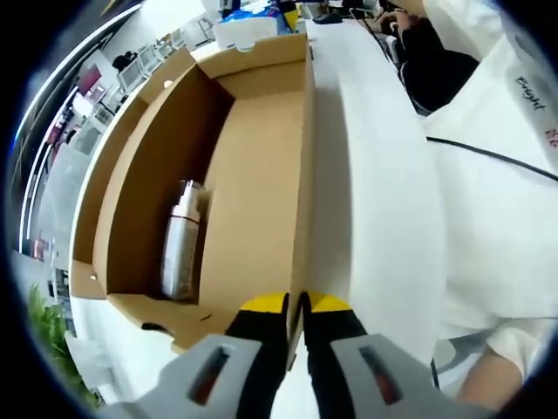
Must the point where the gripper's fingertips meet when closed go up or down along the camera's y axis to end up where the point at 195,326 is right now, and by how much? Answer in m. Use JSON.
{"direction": "down", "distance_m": 0.029}

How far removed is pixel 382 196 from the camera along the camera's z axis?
6.36 inches

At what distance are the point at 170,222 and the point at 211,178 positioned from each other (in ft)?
0.233

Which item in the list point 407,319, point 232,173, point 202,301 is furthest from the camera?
point 232,173

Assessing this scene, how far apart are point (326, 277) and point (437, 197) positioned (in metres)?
0.143

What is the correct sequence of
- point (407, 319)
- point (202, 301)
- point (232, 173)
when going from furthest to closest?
1. point (232, 173)
2. point (202, 301)
3. point (407, 319)

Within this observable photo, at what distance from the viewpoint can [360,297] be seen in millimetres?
139

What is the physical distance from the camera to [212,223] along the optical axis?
182 mm

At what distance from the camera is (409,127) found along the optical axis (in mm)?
178

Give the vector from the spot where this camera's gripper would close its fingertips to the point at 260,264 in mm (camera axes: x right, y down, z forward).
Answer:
(-25, -4, 36)

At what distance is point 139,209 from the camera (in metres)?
0.130

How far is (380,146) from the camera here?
17.8cm

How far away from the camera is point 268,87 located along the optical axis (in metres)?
0.216

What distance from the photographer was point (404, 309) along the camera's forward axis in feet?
0.414

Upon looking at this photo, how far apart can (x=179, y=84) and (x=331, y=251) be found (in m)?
0.253

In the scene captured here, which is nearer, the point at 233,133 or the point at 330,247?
the point at 330,247

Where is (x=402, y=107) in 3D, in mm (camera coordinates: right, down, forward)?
(154, -145, 190)

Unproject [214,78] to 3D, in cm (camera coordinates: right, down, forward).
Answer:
(-10.8, -18.9, 19.1)

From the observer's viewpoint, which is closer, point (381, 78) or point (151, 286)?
point (151, 286)

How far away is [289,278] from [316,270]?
2.5cm

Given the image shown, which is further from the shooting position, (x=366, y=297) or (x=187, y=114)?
(x=187, y=114)

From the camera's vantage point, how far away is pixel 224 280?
0.162 m

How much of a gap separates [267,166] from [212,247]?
0.102 m

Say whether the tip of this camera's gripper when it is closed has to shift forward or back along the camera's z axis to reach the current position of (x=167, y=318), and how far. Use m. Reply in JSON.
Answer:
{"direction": "back", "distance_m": 0.030}

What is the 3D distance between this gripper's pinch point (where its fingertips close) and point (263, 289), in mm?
40

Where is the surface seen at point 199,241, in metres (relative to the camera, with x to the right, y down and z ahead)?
(-0.099, 0.030, 0.180)

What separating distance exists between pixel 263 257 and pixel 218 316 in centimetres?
6.9
